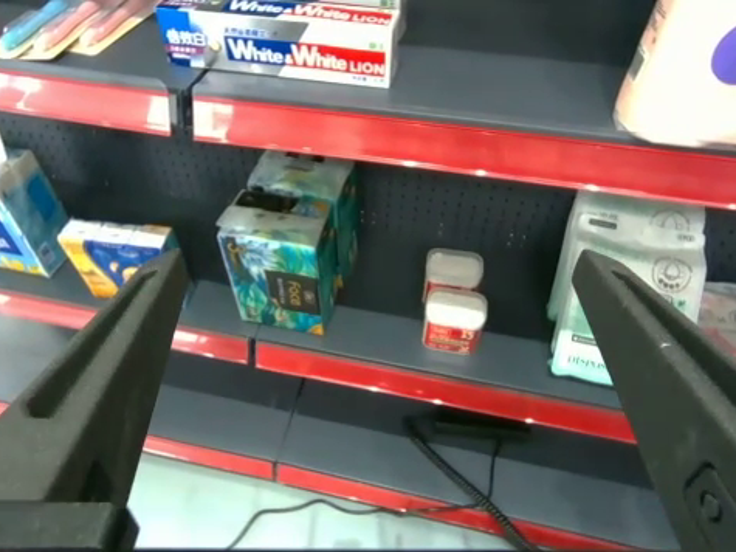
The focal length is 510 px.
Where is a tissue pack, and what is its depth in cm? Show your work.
Position in the image: (275, 227)
Edge pixels: (223, 256), (336, 267)
Size in pixels = sqrt((336 - 223)**2 + (267 - 256)**2) = 114 px
Physical size ~ 15.1 cm
Distance from the camera = focal length * physical size / size in pixels = 510 * 15.1 / 114 = 67.6 cm
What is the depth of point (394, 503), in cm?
93.6
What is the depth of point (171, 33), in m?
0.47
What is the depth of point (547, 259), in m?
0.83
